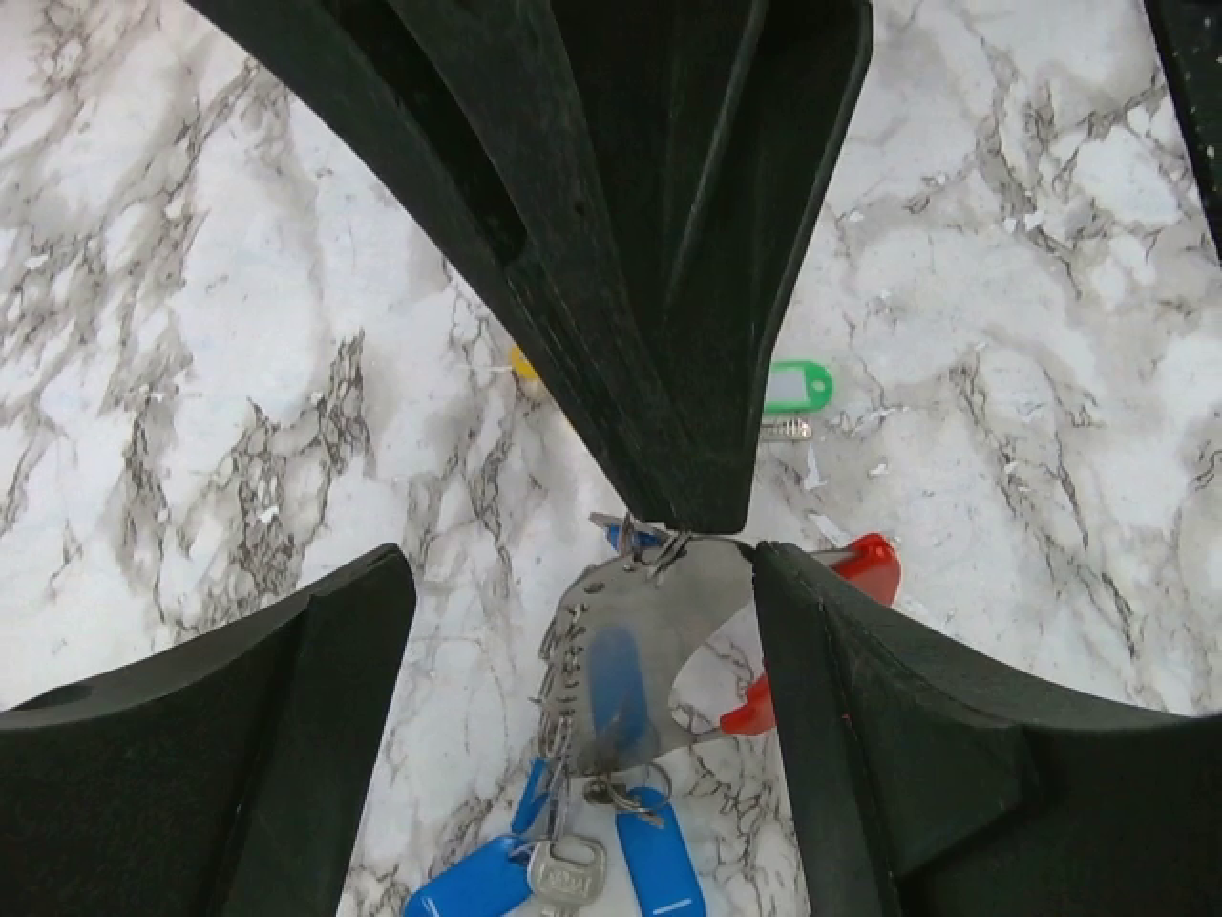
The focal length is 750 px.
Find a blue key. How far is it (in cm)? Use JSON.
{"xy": [655, 851], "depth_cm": 24.3}
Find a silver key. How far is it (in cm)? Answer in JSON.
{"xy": [566, 874], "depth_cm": 24.2}
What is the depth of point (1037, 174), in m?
0.343
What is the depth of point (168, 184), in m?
0.388
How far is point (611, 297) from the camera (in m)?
0.091
